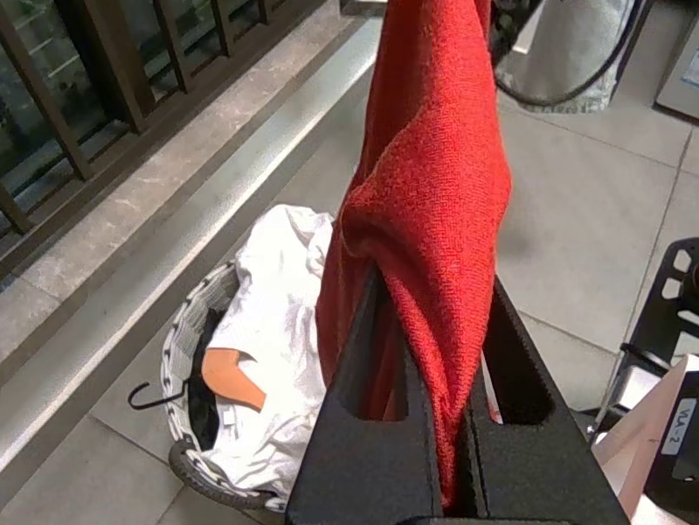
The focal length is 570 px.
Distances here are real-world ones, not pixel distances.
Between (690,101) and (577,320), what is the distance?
75.4 centimetres

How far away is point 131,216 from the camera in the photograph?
39.03 inches

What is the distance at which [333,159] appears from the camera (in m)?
1.482

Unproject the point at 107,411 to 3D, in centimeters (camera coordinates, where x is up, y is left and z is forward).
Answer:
(-28.2, 45.6, 108.3)

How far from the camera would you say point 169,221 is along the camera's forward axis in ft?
3.490

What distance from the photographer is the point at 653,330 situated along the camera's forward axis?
2.076 feet

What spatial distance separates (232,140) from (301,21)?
38.7 centimetres

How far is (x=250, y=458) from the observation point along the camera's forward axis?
704mm

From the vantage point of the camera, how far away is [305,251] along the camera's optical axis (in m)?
0.839

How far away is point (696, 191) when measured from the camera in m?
1.393

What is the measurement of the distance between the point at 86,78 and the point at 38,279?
34.1cm

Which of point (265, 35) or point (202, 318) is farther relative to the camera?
point (265, 35)

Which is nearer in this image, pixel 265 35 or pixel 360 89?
pixel 265 35

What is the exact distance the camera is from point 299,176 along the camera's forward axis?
1.447m

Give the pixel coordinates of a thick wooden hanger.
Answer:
(231, 374)

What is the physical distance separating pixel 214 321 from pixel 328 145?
0.777m

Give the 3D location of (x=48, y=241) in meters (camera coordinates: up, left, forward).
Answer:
(0.034, 0.483, 0.935)

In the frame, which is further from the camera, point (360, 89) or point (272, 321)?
point (360, 89)
